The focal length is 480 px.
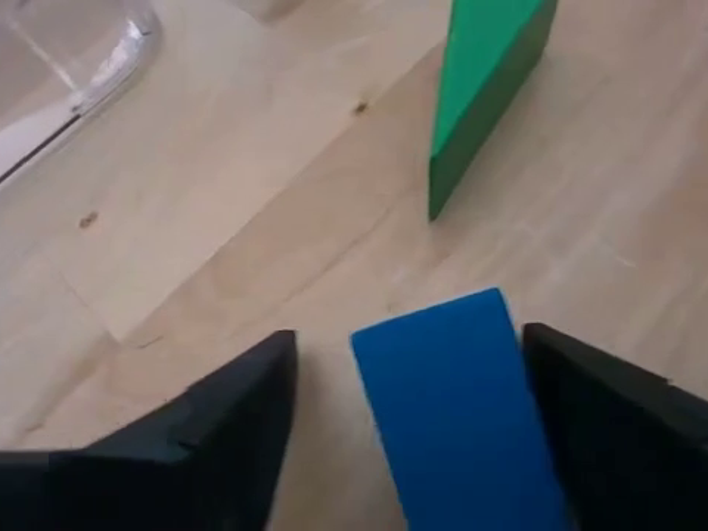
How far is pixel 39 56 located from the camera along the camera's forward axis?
0.535 ft

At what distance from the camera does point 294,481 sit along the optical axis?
10.8cm

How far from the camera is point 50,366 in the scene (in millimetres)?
124

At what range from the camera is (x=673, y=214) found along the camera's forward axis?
120 mm

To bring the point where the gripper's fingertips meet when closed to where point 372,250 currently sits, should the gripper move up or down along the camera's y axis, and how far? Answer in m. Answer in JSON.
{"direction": "up", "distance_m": 0.024}

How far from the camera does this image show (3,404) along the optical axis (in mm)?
122

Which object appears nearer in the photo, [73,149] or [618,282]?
[618,282]

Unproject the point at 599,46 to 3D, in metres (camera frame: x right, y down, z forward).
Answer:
(0.072, -0.065, 0.140)

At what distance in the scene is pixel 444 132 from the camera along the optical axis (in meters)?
0.103

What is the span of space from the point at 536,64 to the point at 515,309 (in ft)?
0.242

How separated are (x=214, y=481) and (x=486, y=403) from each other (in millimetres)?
48

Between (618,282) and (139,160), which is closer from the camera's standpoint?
(618,282)

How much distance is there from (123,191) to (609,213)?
0.444 ft

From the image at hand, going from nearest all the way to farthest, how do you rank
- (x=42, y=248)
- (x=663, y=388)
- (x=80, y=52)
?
(x=663, y=388) → (x=42, y=248) → (x=80, y=52)

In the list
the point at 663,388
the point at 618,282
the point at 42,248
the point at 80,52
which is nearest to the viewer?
the point at 663,388

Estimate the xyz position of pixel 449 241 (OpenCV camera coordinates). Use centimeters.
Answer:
(2.5, -0.6, 12.4)

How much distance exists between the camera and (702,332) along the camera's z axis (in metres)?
0.110

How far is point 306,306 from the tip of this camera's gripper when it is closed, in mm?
29

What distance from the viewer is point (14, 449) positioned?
0.118 meters

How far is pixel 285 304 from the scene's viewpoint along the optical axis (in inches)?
4.86

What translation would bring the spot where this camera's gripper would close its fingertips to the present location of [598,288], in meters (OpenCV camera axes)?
(0.048, -0.015, 0.007)

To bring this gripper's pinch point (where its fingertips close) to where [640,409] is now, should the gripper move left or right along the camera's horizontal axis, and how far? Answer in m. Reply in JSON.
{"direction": "right", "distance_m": 0.029}

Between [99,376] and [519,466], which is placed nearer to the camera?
[519,466]

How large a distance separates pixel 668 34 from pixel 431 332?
122 mm

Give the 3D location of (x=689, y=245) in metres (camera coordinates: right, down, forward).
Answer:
(0.083, -0.005, 0.117)

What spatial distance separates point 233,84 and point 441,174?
0.255ft

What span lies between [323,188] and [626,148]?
0.272 ft
